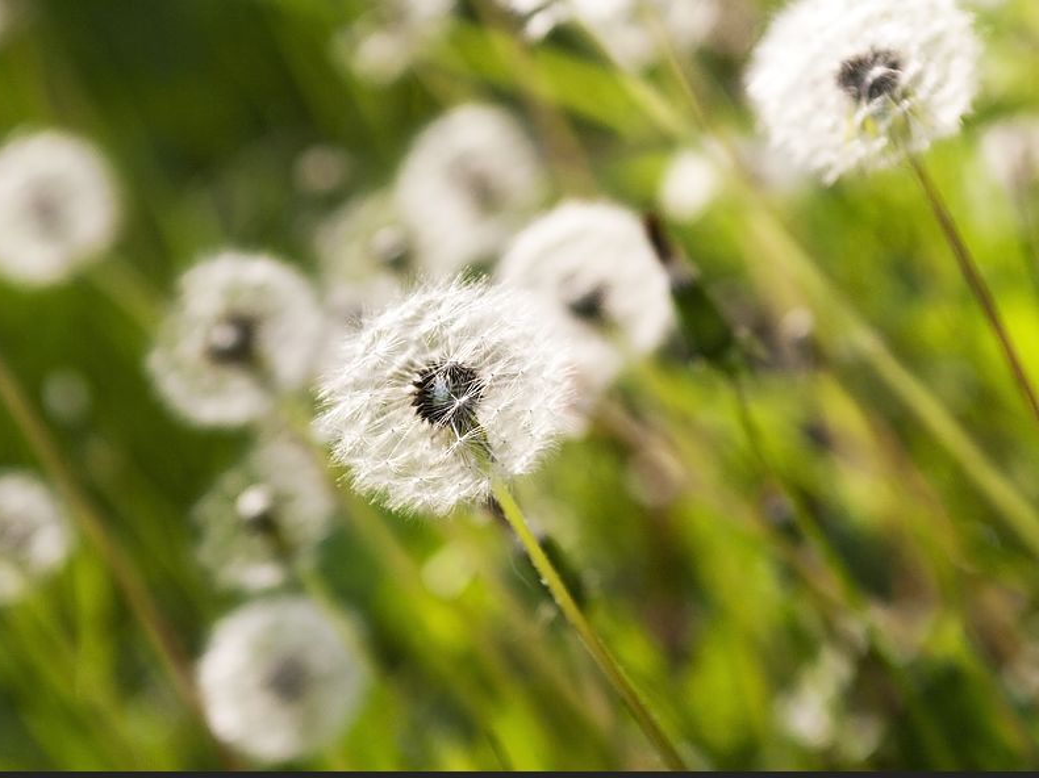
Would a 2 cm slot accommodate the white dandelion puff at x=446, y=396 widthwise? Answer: no
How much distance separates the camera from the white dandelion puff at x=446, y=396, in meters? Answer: 0.306 m
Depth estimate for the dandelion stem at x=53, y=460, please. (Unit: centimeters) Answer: 41.9 cm
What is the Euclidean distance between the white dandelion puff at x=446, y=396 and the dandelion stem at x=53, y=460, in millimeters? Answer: 146 mm
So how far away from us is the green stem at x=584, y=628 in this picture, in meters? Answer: 0.308 m
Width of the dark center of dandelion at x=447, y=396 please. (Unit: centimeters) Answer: 1.2 cm
